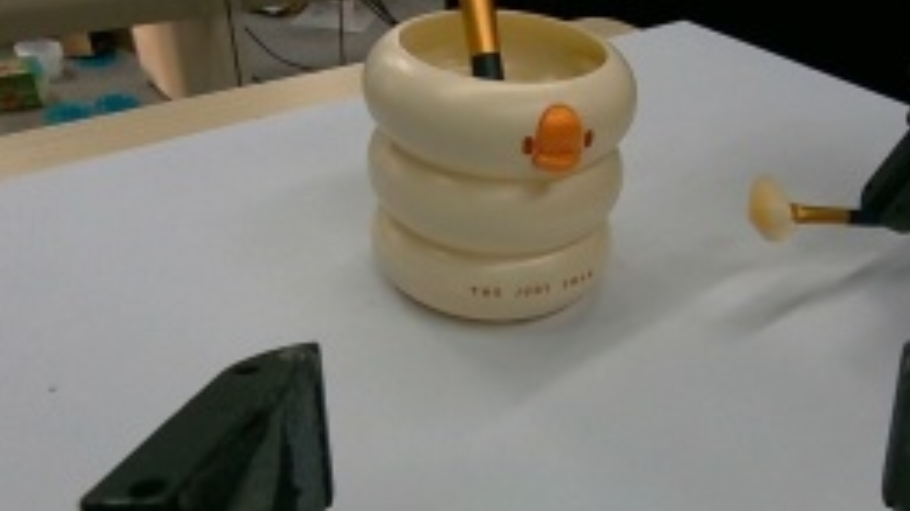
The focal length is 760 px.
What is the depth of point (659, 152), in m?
0.456
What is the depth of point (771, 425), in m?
0.284
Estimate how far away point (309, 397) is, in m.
0.092
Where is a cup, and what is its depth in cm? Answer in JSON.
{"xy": [495, 152], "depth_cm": 25.8}
